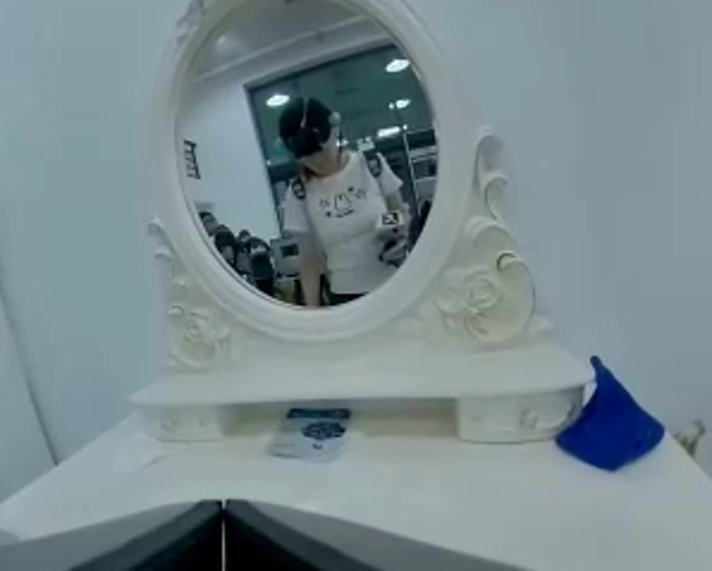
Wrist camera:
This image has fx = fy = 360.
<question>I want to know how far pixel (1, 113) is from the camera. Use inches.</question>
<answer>26.1 inches</answer>
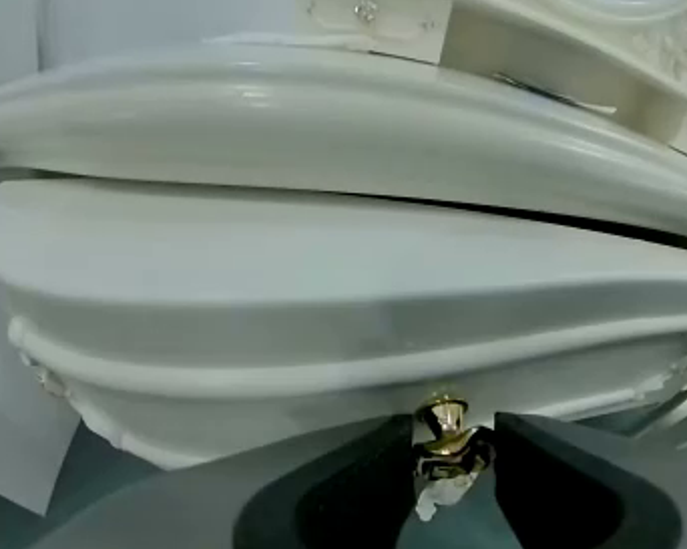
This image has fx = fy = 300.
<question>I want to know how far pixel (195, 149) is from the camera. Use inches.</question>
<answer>3.5 inches</answer>
